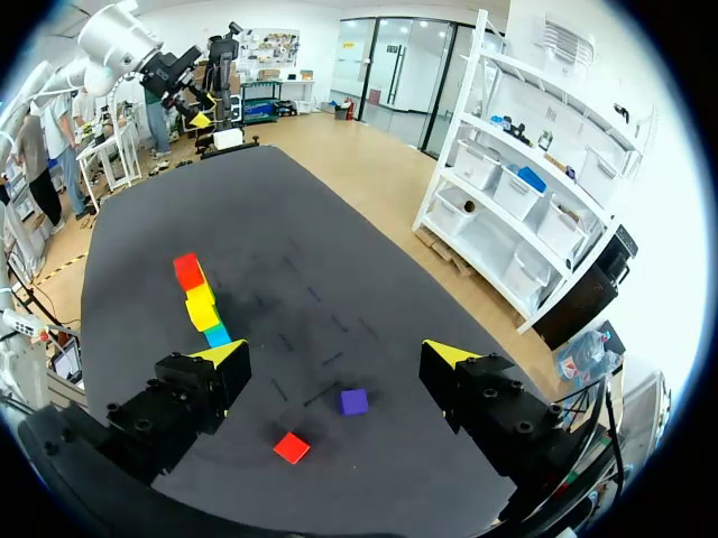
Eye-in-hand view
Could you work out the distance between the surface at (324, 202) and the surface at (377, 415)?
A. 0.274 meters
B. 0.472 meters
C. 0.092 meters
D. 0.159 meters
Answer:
B
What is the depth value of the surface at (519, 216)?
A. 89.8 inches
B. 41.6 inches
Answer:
B
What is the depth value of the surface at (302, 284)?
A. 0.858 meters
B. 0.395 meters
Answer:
B
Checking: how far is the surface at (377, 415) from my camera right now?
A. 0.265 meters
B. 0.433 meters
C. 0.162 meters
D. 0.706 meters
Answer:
A
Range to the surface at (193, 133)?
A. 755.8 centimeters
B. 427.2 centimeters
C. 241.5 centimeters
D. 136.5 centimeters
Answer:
C
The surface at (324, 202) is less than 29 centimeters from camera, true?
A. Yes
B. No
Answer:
B
